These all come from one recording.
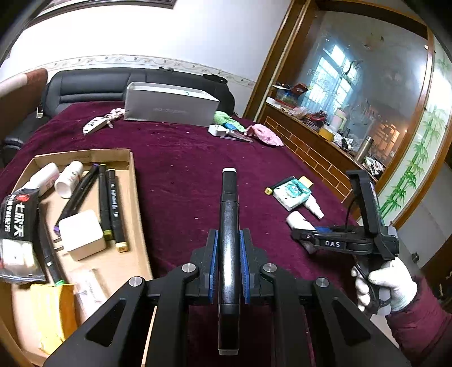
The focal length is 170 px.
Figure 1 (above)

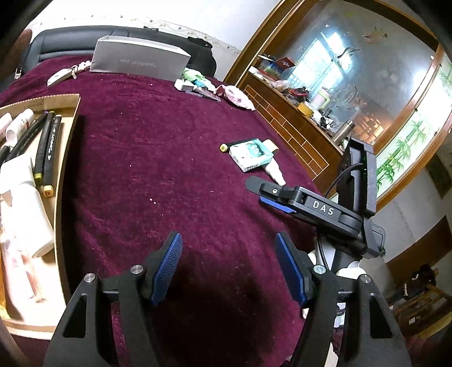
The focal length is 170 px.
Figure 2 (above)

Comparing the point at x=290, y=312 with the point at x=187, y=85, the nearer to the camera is the point at x=290, y=312.
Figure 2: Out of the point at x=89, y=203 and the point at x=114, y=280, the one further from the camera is the point at x=89, y=203.
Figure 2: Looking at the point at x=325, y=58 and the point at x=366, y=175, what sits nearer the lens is the point at x=366, y=175.
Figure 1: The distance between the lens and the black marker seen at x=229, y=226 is 114 millimeters.
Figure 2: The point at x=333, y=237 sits 154 millimeters from the camera.
